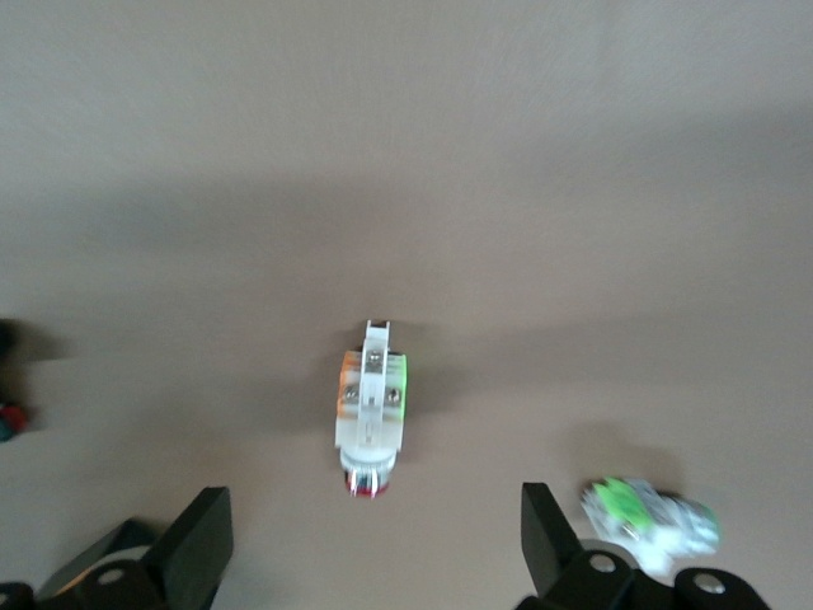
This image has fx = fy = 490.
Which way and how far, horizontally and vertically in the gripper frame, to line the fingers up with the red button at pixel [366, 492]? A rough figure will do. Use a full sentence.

The sideways and vertical offset from the gripper's axis to the red button at pixel [366, 492] is 11 mm to the left and 30 mm down.

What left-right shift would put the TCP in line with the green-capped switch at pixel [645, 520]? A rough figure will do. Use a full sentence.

Compared with the fingertips, the green-capped switch at pixel [645, 520] sits off to the side by 130 mm to the right.

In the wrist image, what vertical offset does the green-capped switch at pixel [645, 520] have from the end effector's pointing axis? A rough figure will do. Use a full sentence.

For the arm to point straight at the green-capped switch at pixel [645, 520], its up/down shift in the gripper's own frame is 52 mm down.

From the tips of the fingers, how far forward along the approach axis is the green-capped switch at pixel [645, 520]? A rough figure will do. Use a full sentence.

The fingertips would draw even with the green-capped switch at pixel [645, 520] after a forward move of 80 mm.

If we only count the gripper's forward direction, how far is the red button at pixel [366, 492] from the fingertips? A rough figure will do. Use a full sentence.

In the pointing direction, the distance still to close between the jaws and the red button at pixel [366, 492] is 67 mm.

